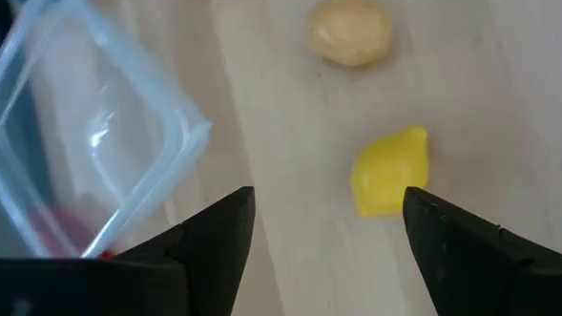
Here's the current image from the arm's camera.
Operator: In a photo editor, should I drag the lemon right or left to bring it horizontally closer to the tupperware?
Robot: left
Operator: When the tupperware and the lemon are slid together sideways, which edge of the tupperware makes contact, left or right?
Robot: right
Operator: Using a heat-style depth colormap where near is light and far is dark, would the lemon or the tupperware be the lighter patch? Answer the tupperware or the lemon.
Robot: the lemon
